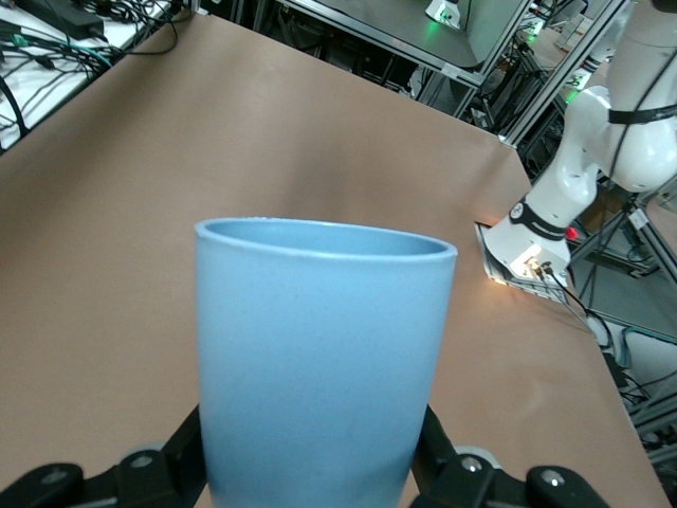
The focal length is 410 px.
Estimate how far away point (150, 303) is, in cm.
57.9
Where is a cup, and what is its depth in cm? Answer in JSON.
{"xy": [321, 314], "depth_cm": 9.4}
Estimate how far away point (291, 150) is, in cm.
95.2
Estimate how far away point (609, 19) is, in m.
1.128
